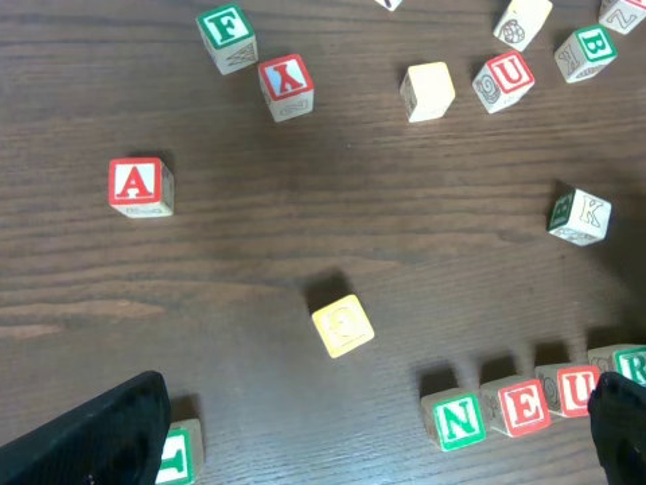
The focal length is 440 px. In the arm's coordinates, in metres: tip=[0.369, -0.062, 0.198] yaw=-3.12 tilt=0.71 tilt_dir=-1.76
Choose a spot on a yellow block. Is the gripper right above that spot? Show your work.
Yellow block: at (341, 325)
Spot straight below the gripper: (318, 365)
Gap right in the image ≈ 0.011 m
Gap up in the image ≈ 0.025 m
Image right, in the arm's axes = (cos(yaw), sin(yaw)) = (cos(-3.12), sin(-3.12)) = (-1.000, -0.022)
Image up, in the arm's axes = (-sin(yaw), cos(yaw)) = (0.022, -1.000)
Move = gap right · image right + gap up · image up = 0.011 · (-1.000, -0.022) + 0.025 · (0.022, -1.000) = (-0.010, -0.025) m
Target = tip + move = (0.369, -0.062) + (-0.010, -0.025) = (0.359, -0.087) m
Length of the move = √((-0.010)² + (-0.025)²) = 0.027 m
Lined up (within 0.02 m)? 0.027 ≥ 0.02, so no
